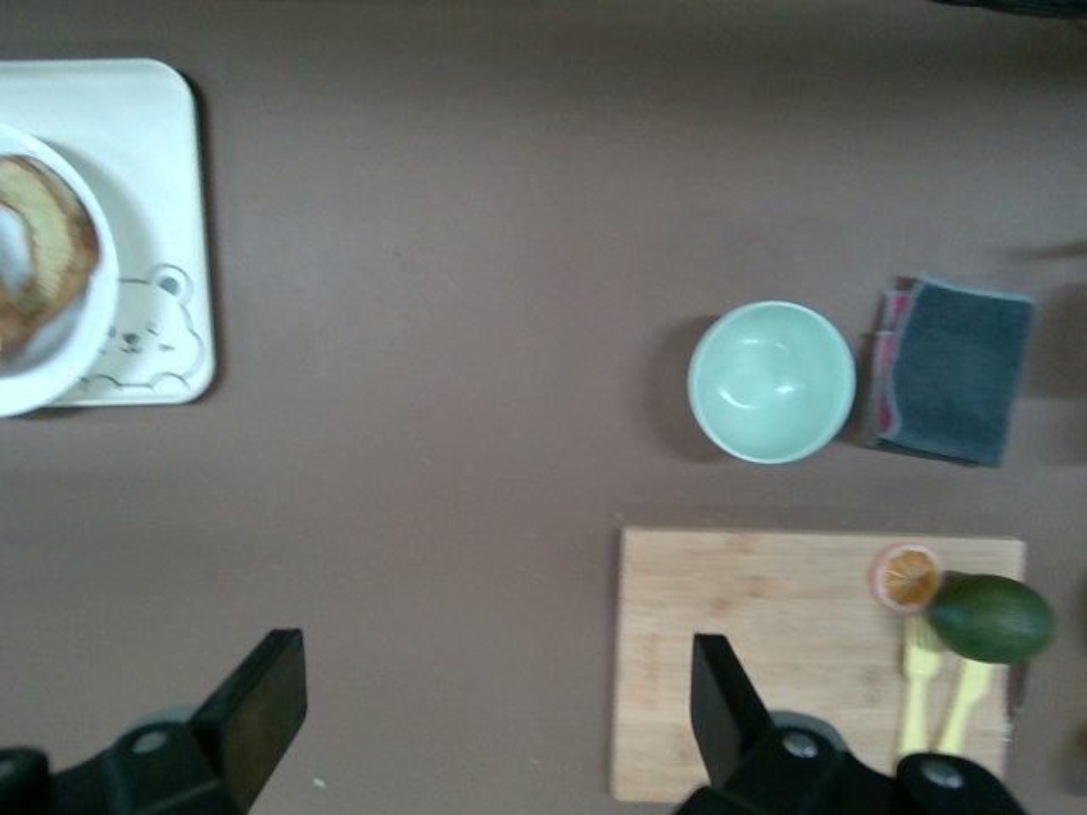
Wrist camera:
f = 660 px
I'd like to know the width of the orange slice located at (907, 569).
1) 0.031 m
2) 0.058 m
2
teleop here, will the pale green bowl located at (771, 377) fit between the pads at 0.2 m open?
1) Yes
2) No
1
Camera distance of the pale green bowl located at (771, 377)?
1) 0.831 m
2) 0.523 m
2
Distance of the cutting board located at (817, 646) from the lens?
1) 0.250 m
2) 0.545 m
2
